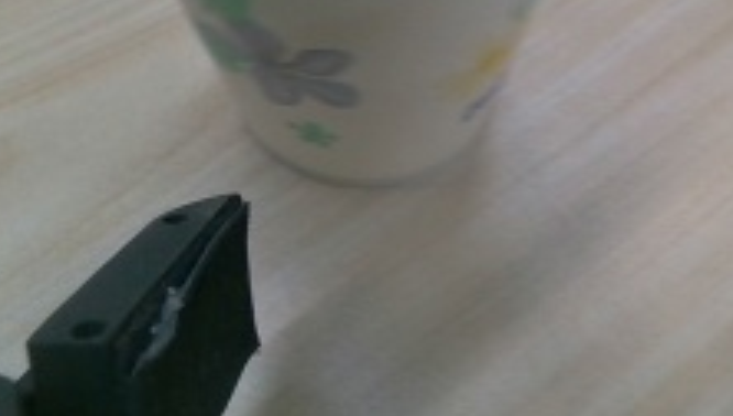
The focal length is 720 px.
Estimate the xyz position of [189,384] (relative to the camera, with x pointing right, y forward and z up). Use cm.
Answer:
(-1.9, 8.1, -1.9)

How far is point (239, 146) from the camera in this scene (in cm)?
14.0

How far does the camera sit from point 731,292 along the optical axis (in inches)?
4.99

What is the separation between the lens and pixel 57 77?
14.7 centimetres

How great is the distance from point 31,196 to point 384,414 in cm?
7.5

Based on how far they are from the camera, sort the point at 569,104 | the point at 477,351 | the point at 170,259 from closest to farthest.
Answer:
the point at 170,259 < the point at 477,351 < the point at 569,104

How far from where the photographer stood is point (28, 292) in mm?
128

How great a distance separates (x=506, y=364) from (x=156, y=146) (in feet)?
0.251

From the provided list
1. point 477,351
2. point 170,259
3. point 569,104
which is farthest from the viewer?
point 569,104

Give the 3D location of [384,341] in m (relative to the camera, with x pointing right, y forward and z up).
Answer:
(0.003, 0.124, -0.023)

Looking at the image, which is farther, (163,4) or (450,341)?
(163,4)

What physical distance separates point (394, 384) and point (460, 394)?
1.1cm

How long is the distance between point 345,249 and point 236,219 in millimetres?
39

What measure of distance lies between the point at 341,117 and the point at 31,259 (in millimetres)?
62

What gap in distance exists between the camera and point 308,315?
0.126 m

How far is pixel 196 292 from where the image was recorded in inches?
3.25

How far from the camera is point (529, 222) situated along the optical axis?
5.22 inches

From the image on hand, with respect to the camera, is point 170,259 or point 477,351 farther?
point 477,351

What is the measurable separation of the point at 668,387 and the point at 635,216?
32 millimetres

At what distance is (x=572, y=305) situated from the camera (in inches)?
4.96

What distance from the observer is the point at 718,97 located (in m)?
0.144

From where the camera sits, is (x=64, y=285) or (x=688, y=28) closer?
(x=64, y=285)

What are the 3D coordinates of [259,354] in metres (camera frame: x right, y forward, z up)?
(-0.018, 0.123, -0.025)
